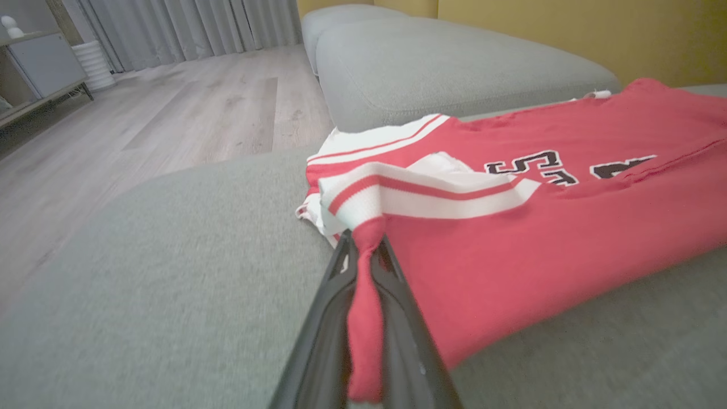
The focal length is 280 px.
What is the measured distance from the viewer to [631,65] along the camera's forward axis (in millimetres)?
553

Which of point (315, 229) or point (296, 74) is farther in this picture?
point (296, 74)

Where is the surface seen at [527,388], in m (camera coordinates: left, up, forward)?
(-0.068, -0.071, 0.112)

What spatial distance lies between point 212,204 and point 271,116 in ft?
4.25

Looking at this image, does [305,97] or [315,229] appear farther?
[305,97]

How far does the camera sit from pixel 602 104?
30.6 centimetres

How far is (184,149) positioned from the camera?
1191mm

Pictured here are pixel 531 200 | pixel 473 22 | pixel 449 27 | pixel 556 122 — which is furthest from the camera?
pixel 473 22

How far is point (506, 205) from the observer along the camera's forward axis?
0.16m

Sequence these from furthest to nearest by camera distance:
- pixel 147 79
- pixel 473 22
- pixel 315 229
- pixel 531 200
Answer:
1. pixel 147 79
2. pixel 473 22
3. pixel 315 229
4. pixel 531 200

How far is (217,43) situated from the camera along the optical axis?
280.5 centimetres

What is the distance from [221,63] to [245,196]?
2.95 meters

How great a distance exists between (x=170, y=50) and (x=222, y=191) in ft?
11.52

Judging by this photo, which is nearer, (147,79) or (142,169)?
(142,169)

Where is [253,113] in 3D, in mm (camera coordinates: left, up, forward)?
(575, 545, 1449)

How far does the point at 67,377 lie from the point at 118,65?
3.81 metres

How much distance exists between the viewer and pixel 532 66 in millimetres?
533

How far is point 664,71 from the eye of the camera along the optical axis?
507 mm

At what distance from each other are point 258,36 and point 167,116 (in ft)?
6.10

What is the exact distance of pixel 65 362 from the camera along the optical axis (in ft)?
0.47

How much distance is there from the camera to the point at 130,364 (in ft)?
0.45

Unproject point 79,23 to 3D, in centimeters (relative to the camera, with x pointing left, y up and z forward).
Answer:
(255.2, 175.0, 230.6)

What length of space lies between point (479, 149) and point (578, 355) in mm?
181
